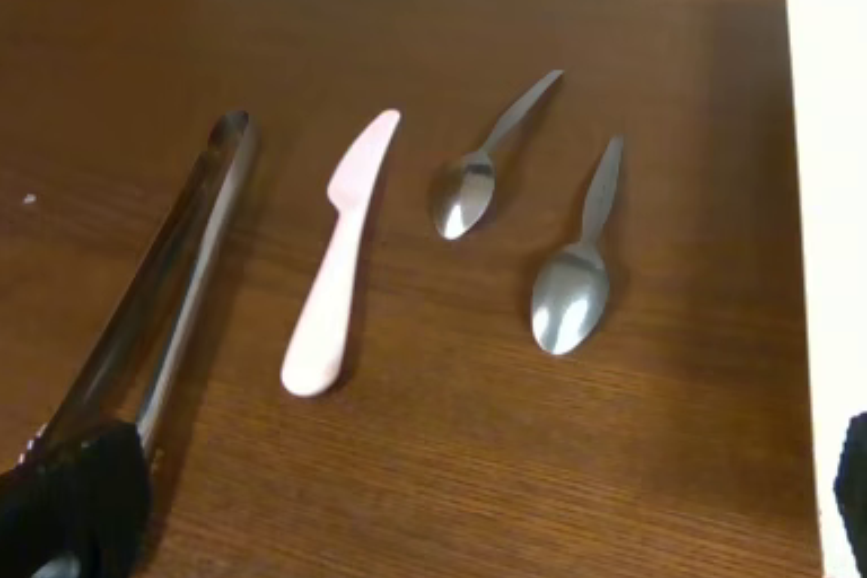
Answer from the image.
In 3D, how far are the fingertips from the large metal spoon at (x=463, y=186)?
23.4 centimetres away.
If I wanted my jaws lined up with the pink plastic knife at (x=319, y=339), how far would I slide sideways?
Roughly 6.7 centimetres to the left for the pink plastic knife at (x=319, y=339).
What's the approach distance from the fingertips to the pink plastic knife at (x=319, y=339)?
About 15.4 centimetres along the axis.
